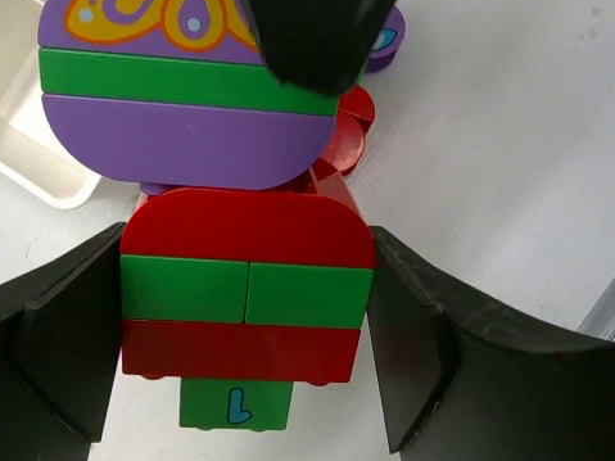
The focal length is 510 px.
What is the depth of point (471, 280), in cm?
31.8
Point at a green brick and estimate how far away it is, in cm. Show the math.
Position in the image: (163, 288)
Endpoints: (122, 286), (246, 291)
Size in the image = √((246 - 122)² + (291 - 286)²) = 124 px
Physical size ≈ 3.0 cm
Distance from the camera = focal length · physical size / size in the image = 510 · 3.0 / 124 = 12.3 cm
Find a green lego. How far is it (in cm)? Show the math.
Position in the image: (212, 403)
Endpoints: (179, 403), (288, 406)
Size in the image = √((288 - 179)² + (406 - 403)²) = 109 px
Physical size ≈ 3.1 cm
Distance from the camera = focal length · physical size / size in the image = 510 · 3.1 / 109 = 14.5 cm
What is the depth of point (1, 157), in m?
0.26
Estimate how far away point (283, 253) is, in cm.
12.3
